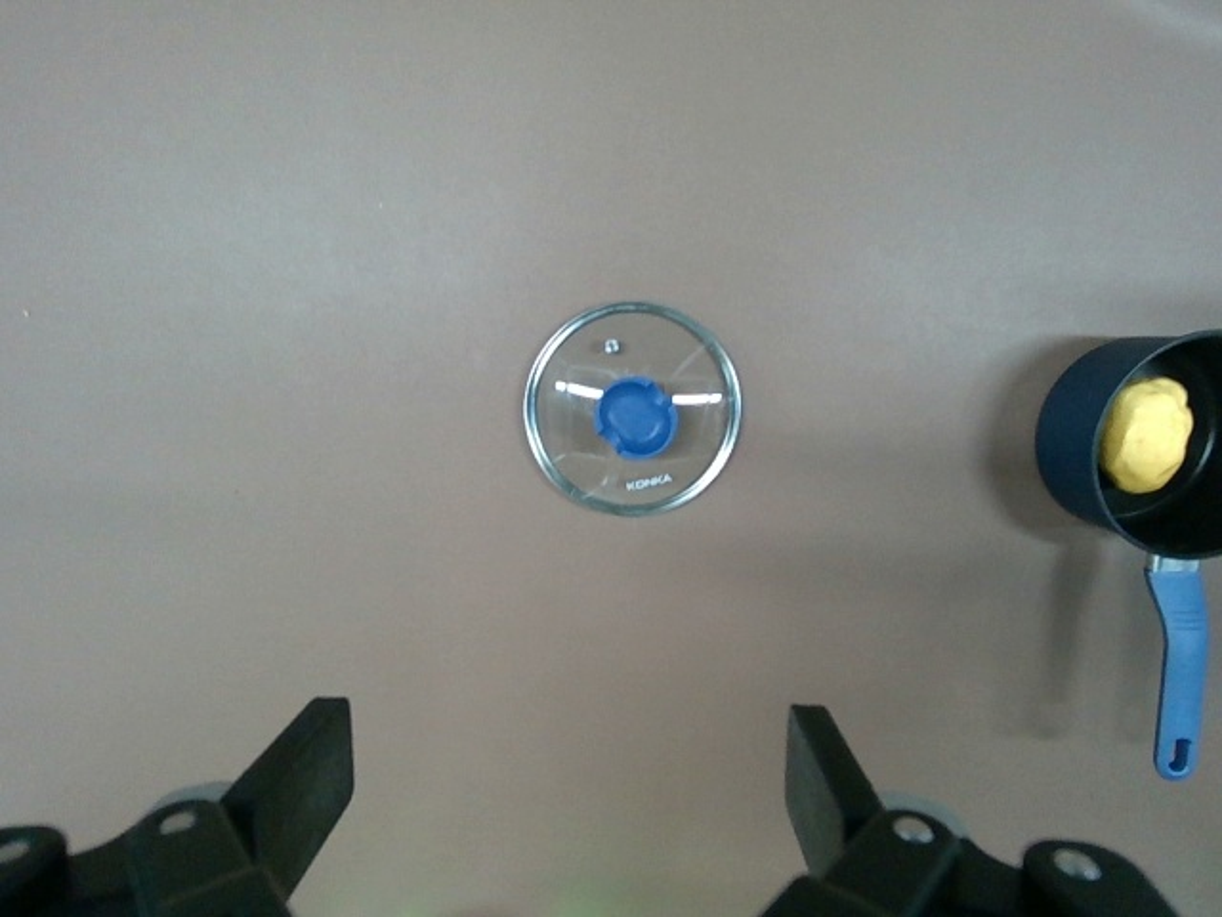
Question: Which horizontal direction in the frame leads the potato to the blue knob?
Answer: Left

Question: If you use the blue knob as a reference, is the pot @ (1070, 451) on the left or the right in the photo?
Answer: Right

Question: Does the blue knob span less than 6 in in width? (Y/N)
Answer: Y

